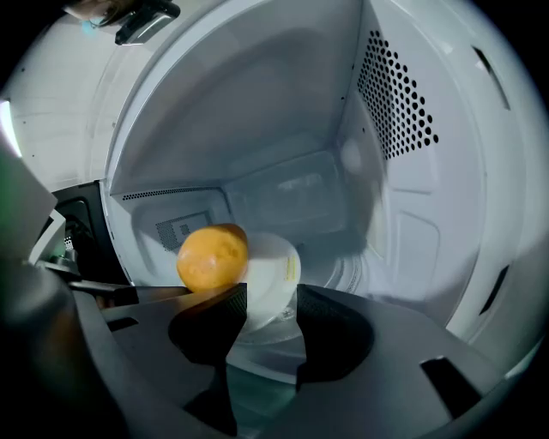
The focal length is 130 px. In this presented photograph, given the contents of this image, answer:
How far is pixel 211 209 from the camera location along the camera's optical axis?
11.97 inches

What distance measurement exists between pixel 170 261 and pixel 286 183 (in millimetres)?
280

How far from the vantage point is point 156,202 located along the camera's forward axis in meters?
0.174

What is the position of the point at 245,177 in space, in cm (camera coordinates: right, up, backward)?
(-6.4, 10.2, -30.4)

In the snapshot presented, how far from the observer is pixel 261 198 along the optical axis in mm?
313

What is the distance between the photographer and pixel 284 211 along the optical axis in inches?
11.80

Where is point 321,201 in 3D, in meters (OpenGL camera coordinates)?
(0.104, 0.038, -0.263)

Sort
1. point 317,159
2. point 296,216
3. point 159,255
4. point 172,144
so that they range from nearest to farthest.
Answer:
point 172,144 → point 159,255 → point 317,159 → point 296,216

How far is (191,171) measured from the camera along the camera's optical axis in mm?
179

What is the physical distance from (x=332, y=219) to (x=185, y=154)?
0.911 feet

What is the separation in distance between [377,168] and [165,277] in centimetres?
29.4

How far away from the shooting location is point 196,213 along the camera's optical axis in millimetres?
266

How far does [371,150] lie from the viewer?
0.074 metres

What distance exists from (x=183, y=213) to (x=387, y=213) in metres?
0.308

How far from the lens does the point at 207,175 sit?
0.223 metres

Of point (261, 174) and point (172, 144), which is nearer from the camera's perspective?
point (172, 144)

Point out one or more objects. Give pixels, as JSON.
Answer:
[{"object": "white plate", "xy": [272, 267]}]

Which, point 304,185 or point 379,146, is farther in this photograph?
point 304,185
